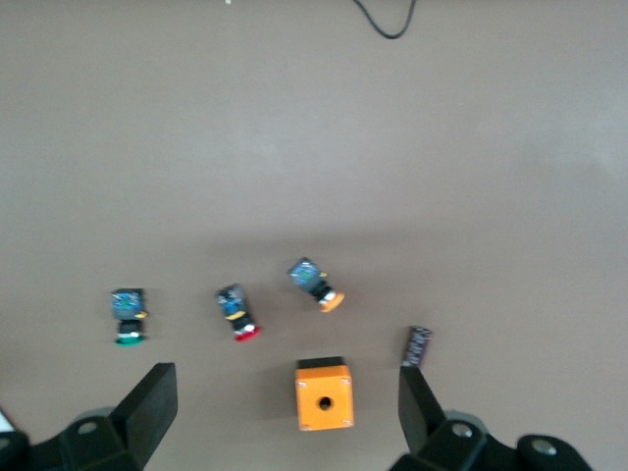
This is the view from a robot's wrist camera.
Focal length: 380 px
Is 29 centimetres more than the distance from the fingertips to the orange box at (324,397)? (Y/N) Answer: N
